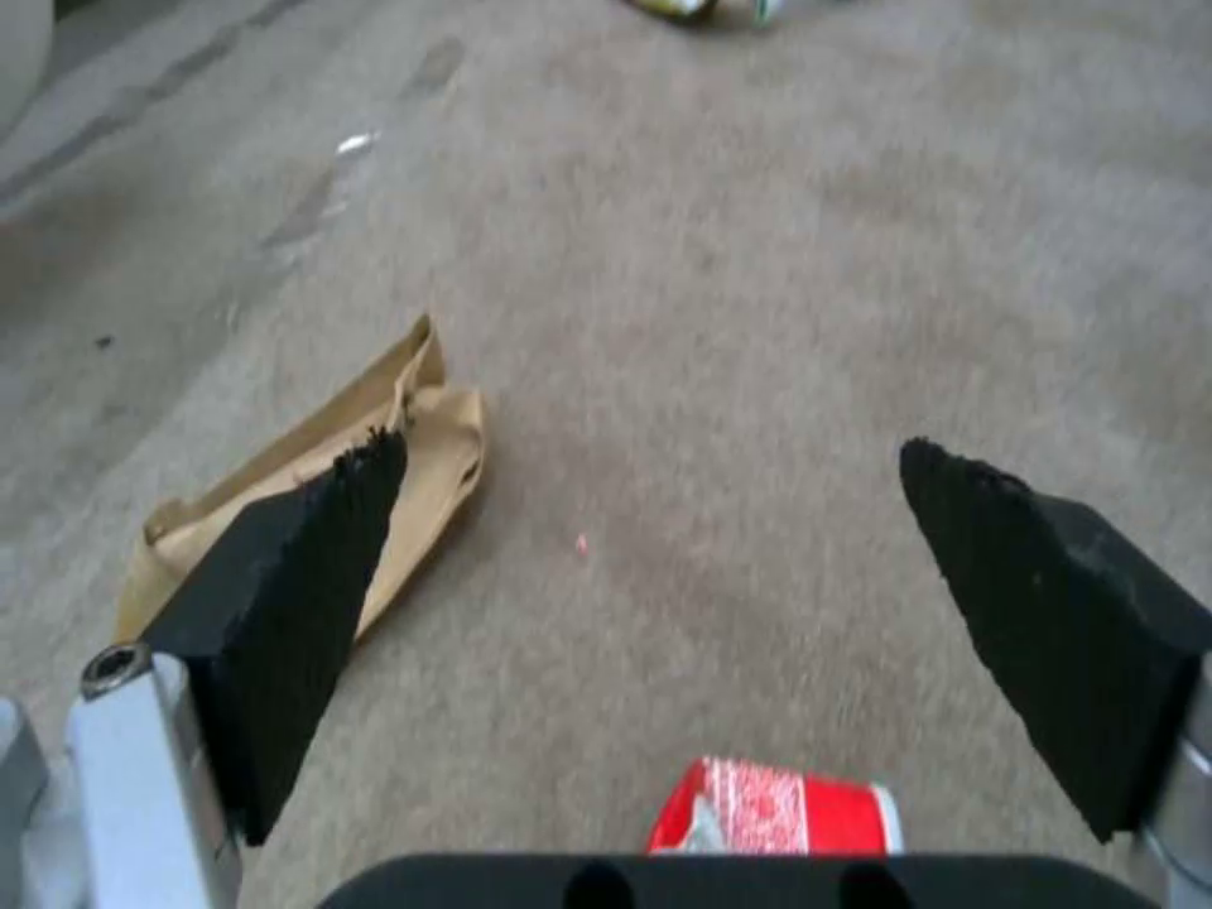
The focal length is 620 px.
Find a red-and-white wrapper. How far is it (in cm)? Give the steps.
Position in the image: (730, 806)
Opposite edges: (666, 805), (896, 808)
Span in pixels = √((896 − 666)² + (808 − 805)²) = 230 px
Real span ≈ 8.3 cm
Depth = focal length × real span / span in pixels = 620 × 8.3 / 230 = 22.4 cm
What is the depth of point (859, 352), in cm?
36.0
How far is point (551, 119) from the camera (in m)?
0.540
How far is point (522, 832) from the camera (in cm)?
24.3
